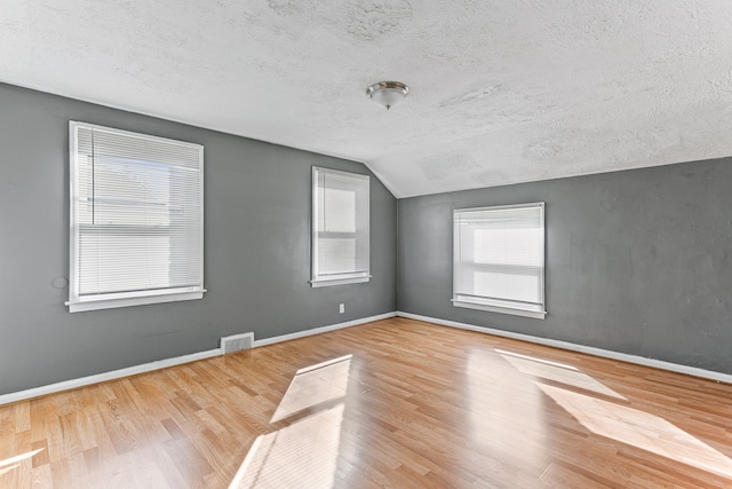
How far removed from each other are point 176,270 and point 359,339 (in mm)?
2318

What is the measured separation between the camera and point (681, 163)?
347 centimetres

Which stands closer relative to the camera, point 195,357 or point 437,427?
point 437,427

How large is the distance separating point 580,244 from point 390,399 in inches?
115

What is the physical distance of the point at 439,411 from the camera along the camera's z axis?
8.61ft

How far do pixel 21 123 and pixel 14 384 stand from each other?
2094 millimetres

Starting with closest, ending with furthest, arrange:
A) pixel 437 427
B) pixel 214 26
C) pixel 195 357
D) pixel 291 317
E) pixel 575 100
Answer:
pixel 214 26
pixel 437 427
pixel 575 100
pixel 195 357
pixel 291 317

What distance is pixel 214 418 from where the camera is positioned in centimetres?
253

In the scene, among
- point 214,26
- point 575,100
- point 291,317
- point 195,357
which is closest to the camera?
point 214,26

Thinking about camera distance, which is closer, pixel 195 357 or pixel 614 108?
pixel 614 108

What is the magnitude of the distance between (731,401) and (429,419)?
2.47 m

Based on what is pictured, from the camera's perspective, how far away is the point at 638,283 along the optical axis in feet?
12.2

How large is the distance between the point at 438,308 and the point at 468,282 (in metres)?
0.68

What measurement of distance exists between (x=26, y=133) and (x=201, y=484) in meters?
3.07

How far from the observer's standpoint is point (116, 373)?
3.26m

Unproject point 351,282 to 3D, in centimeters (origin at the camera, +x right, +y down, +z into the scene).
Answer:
(-22, 57, 531)

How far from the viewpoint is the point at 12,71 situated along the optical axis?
260 cm

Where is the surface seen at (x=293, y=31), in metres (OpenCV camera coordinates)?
(-0.43, -1.25, 2.07)

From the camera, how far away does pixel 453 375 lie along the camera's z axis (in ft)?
11.0

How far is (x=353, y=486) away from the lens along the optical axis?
5.96ft

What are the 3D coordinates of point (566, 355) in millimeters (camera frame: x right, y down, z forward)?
(2255, 1246, 3963)

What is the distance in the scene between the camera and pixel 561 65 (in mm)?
2424

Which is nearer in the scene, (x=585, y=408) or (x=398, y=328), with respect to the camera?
(x=585, y=408)
